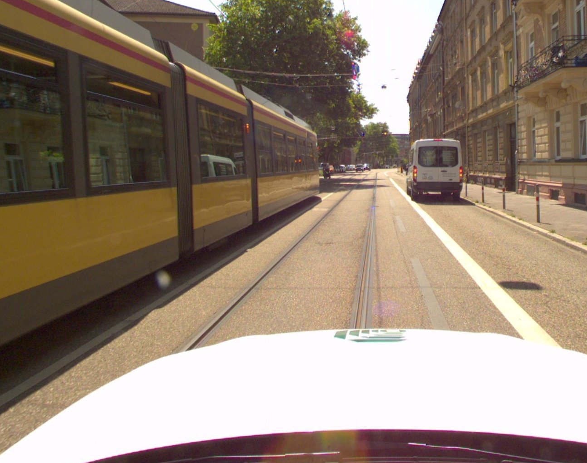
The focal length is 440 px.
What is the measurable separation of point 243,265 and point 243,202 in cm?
214

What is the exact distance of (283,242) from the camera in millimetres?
9097

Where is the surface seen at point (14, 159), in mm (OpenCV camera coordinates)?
(-3849, -1065, 6873)

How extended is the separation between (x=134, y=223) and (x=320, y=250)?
3.72 meters

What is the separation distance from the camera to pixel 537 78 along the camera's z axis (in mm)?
14023

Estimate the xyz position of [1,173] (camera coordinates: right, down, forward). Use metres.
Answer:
(-2.19, -0.48, 3.76)

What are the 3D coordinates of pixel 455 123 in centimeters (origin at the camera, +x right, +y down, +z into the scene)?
(1346, -870, 3390)

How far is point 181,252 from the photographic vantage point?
20.9ft

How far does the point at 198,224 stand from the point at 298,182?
8251mm

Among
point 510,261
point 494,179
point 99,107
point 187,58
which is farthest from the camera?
point 494,179

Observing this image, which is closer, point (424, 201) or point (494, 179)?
point (424, 201)

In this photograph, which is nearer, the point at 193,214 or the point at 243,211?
the point at 193,214

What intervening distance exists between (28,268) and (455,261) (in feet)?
17.5

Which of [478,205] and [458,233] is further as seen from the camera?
[478,205]

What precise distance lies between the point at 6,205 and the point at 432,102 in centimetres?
5000

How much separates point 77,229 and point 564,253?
7.08m

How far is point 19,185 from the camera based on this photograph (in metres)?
3.84

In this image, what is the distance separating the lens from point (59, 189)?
4.08 m

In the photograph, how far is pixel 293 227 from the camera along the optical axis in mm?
11186

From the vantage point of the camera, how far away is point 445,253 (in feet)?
24.0

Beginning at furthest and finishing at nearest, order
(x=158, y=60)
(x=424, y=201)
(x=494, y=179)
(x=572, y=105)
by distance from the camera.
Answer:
(x=494, y=179), (x=424, y=201), (x=572, y=105), (x=158, y=60)

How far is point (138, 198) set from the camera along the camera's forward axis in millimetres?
5277

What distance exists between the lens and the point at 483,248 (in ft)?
24.6
